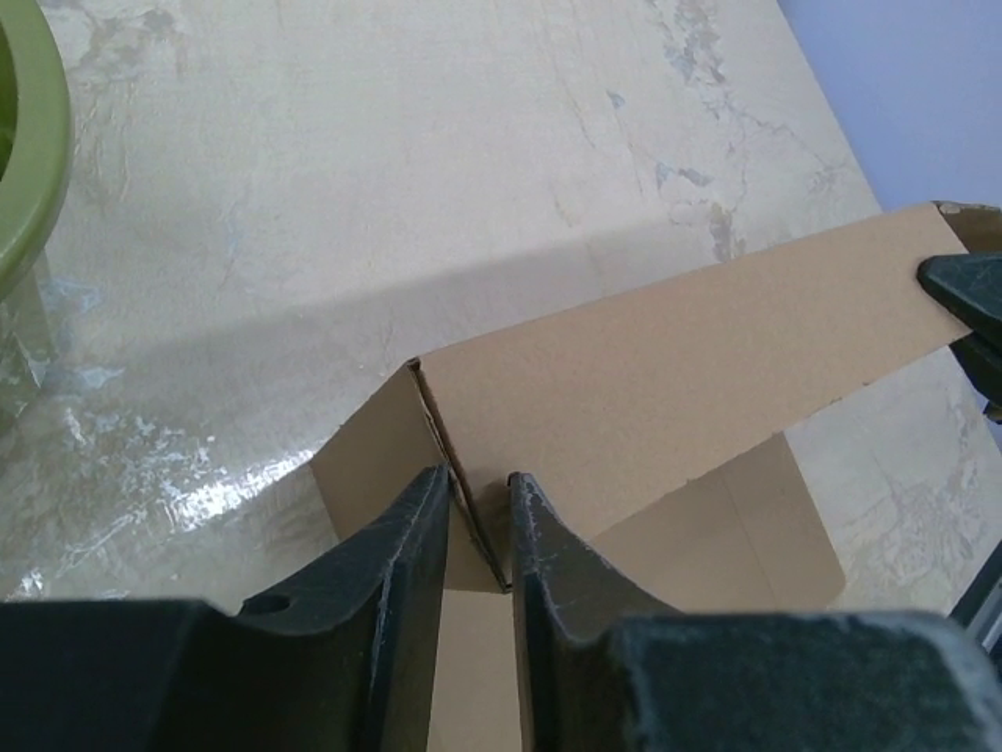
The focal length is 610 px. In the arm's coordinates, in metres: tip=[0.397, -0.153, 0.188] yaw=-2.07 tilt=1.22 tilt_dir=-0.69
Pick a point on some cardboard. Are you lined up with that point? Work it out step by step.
Cardboard: pixel (648, 400)
Where the gripper would land, going straight down: (477, 481)
Gap right in the image ≈ 0.051 m
Gap up in the image ≈ 0.027 m
Image right, in the arm's axes = (cos(yaw), sin(yaw)) = (cos(-2.07), sin(-2.07)) = (-0.479, -0.878)
Image up, in the arm's axes = (-sin(yaw), cos(yaw)) = (0.878, -0.479)
Move = gap right * image right + gap up * image up = 0.051 * (-0.479, -0.878) + 0.027 * (0.878, -0.479) = (-0.001, -0.058) m
New position = tip + move = (0.397, -0.153) + (-0.001, -0.058) = (0.396, -0.211) m
Length of the move = sqrt((-0.001)^2 + (-0.058)^2) = 0.058 m
Lined up (within 0.02 m)? 0.058 >= 0.02, so no
